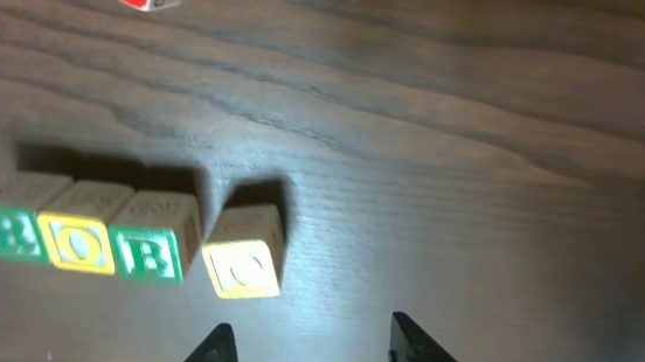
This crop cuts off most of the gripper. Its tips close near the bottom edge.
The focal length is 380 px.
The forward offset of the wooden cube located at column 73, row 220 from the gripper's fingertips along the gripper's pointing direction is 7.0 centimeters.
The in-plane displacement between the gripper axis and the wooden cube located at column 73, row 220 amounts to 9.7 centimeters to the left and 0.1 centimeters up.
